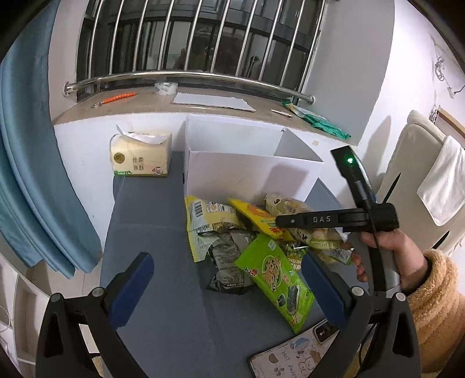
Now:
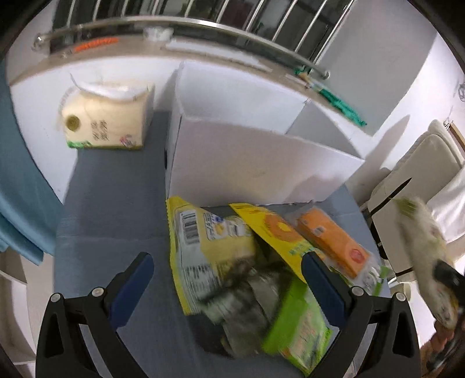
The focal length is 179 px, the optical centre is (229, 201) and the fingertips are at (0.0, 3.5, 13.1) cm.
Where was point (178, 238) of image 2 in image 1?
[192, 215]
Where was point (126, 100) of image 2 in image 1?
[155, 144]
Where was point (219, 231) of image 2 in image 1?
[213, 208]
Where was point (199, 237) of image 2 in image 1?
[202, 212]
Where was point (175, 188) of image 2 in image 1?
[190, 193]
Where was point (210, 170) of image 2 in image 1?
[209, 180]
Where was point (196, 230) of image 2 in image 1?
[201, 208]
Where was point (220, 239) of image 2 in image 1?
[214, 212]
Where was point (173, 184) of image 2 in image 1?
[188, 191]
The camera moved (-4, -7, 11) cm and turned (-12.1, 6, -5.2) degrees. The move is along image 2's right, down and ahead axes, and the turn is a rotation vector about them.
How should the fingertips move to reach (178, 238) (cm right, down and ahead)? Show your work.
Same point in image 1: (192, 215)
Lens distortion: small
Corrected for the turn = (192, 215) rotated by (12.1, -6, 5.2) degrees = (172, 172)
Disparity in y = 172 - 238 = -66 px
Pixels from centre = 172 - 201 = -29 px
Depth = (focal length * move down - pixels from centre * move ahead) / disparity = (179 * (-7) - (-29) * 11) / (-66) = (-1253 - (-319)) / (-66) = -934 / (-66) = 14.2 cm
Right of the camera = (x - centre x) * depth / focal length = (178 - 229) * 14.2 / 179 = -4.0 cm
Down from the camera = (y - centre y) * depth / focal length = (238 - 201) * 14.2 / 179 = 2.9 cm
From the fingertips = (right, down, depth) - fingertips = (-4.0, 2.9, 14.2) - (0.0, 3.5, 13.1) = (-4.0, -0.6, 1.1) cm
Would closing now pinch that exact spot? maybe
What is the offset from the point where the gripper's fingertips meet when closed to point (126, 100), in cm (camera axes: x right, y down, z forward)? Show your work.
Same point in image 1: (155, 144)
Lens distortion: too large to triangulate
Depth by eye ~ 16.7 cm
Right of the camera ~ -12.6 cm
Down from the camera ~ -12.4 cm
From the fingertips = (right, down, depth) - fingertips = (-12.6, -12.4, 16.7) - (0.0, 3.5, 13.1) = (-12.6, -15.9, 3.6) cm
Would closing now pinch that exact spot? no
